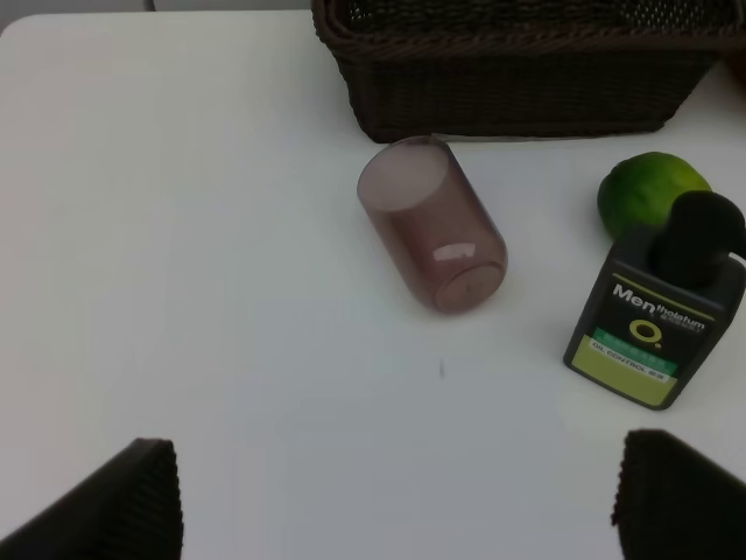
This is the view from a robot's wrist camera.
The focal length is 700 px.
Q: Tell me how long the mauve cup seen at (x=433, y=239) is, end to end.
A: approximately 4.4 in
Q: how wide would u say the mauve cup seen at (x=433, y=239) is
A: approximately 2.4 in
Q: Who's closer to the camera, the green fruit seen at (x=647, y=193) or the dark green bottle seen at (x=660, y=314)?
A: the dark green bottle
